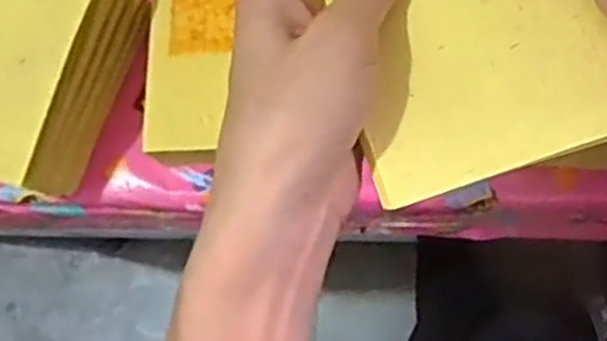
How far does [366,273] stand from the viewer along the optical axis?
4.018 feet

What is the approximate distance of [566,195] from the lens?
0.412 m

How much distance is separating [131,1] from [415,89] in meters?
0.230

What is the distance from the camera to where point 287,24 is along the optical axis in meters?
0.267

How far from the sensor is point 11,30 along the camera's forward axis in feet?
1.369

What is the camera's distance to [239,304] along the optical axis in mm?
260

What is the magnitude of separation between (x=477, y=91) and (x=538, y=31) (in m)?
0.032

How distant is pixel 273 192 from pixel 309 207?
17 millimetres

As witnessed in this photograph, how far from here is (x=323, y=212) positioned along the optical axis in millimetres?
264

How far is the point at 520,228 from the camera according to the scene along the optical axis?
0.469 m

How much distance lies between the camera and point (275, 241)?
0.255 meters

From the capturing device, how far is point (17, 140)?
419 millimetres

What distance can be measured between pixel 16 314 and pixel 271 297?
1075 mm

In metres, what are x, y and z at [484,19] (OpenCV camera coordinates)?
(0.067, -0.056, 0.277)

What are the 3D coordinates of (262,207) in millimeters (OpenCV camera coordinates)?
(-11, 11, 249)

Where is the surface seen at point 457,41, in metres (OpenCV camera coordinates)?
(0.057, -0.047, 0.278)
